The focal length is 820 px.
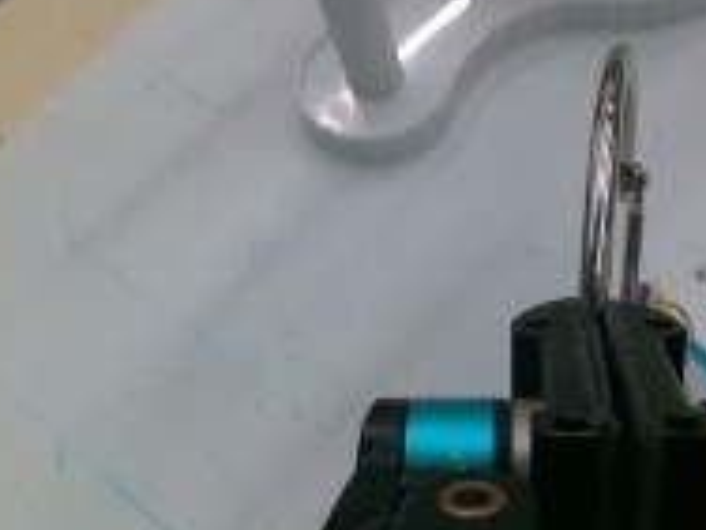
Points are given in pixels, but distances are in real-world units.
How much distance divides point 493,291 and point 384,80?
0.085m

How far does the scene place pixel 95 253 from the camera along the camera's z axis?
31.3 centimetres

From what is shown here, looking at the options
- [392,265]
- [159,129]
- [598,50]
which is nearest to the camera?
[392,265]

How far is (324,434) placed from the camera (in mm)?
263

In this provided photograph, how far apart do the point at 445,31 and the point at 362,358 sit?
0.126m

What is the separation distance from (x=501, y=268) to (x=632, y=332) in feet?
0.564

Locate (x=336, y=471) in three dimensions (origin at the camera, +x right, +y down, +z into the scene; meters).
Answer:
(-0.005, 0.065, 0.256)

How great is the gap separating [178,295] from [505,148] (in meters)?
0.125

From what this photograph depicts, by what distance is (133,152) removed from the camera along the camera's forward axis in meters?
0.329

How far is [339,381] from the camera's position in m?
0.269

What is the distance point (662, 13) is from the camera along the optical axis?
0.985ft

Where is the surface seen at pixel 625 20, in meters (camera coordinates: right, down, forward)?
(0.104, -0.093, 0.305)

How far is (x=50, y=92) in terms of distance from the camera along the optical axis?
1.152 ft

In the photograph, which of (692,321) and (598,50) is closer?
(692,321)

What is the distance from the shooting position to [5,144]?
13.51 inches

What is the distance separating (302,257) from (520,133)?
0.090 metres

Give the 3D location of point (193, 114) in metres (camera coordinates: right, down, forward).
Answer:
(-0.058, -0.056, 0.331)

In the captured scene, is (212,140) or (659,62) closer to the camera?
(659,62)

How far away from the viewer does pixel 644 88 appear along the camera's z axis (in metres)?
0.293

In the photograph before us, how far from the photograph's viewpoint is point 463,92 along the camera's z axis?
30.6cm

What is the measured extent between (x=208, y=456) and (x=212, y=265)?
6.8cm

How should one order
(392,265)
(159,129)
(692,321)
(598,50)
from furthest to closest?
(159,129) → (598,50) → (392,265) → (692,321)

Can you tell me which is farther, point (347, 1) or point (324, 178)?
point (324, 178)
